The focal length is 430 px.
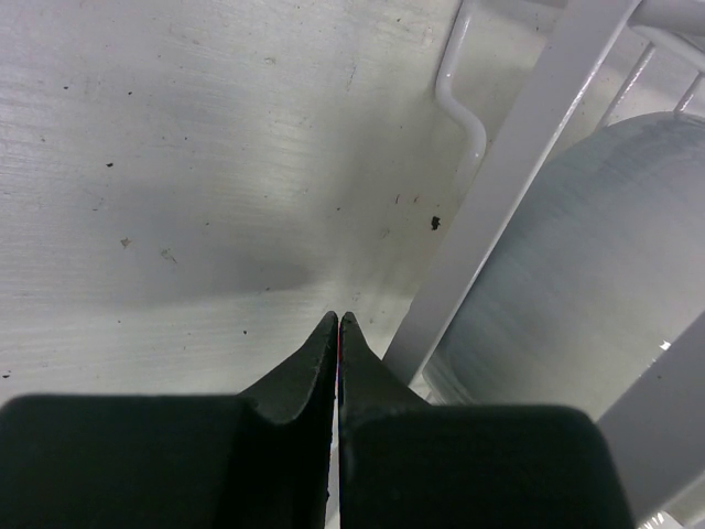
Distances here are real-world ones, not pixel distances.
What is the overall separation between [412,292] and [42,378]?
132 mm

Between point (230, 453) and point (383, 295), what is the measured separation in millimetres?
143

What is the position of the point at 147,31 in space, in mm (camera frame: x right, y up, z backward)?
(-46, 51, -91)

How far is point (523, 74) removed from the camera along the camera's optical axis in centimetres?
13.6

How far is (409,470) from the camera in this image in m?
0.031

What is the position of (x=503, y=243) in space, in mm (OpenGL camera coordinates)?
(30, 5, -89)

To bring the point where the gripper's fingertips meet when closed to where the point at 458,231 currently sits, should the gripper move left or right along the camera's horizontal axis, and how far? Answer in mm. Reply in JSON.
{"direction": "right", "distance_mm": 30}

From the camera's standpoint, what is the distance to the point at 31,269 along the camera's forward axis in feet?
0.367

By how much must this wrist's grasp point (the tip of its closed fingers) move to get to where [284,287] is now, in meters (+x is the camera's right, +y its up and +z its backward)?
(-0.018, 0.018, -0.002)

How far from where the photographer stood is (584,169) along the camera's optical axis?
0.085 meters

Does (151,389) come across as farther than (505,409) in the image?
Yes

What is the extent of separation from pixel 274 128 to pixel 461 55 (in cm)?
5.8

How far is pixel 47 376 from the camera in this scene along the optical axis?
0.440 ft

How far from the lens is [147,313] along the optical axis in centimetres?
13.4

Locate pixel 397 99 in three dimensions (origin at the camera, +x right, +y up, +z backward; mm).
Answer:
(11, 49, -124)

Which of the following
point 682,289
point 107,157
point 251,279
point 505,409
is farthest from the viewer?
point 251,279

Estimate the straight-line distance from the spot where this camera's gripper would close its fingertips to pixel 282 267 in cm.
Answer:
3.1

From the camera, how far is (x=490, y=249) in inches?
3.45

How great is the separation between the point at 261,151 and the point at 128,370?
0.089 m

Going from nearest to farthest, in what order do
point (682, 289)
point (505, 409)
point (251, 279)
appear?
point (505, 409) → point (682, 289) → point (251, 279)

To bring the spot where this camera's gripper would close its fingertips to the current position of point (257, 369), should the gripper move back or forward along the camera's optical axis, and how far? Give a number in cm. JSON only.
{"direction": "forward", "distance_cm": 2.2}

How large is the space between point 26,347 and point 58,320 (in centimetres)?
1.4

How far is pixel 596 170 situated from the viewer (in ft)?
0.277

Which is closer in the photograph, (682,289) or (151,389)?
(682,289)

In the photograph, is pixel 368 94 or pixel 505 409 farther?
pixel 368 94

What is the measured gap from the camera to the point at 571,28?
0.077 metres
